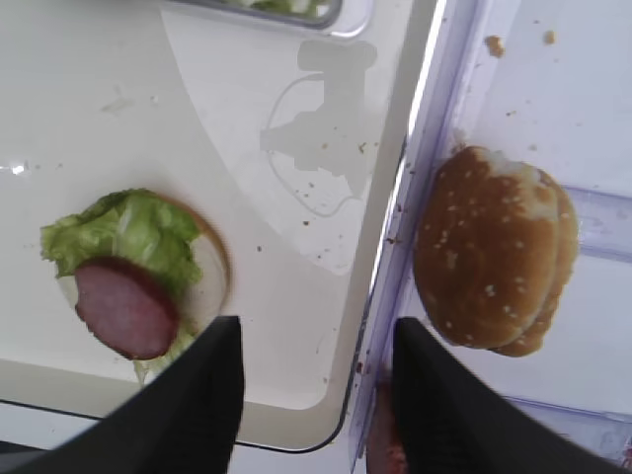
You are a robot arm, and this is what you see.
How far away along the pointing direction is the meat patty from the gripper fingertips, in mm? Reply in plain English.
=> The fingertips would draw level with the meat patty after a forward move of 107 mm.
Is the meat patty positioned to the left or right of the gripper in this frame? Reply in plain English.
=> In the photo, the meat patty is found to the left of the gripper.
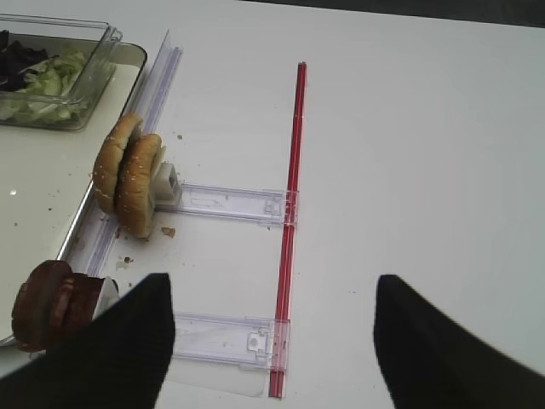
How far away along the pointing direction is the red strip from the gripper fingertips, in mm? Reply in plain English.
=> The fingertips would draw level with the red strip after a forward move of 226 mm.
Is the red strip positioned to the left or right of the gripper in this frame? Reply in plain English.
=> In the photo, the red strip is found to the right of the gripper.
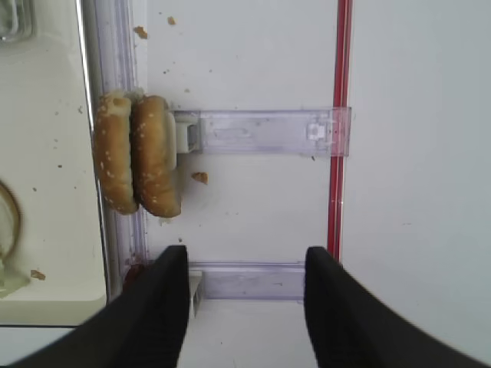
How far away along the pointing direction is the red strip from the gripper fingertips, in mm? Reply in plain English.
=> The fingertips would draw level with the red strip after a forward move of 196 mm.
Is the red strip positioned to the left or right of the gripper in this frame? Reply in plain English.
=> In the photo, the red strip is found to the right of the gripper.
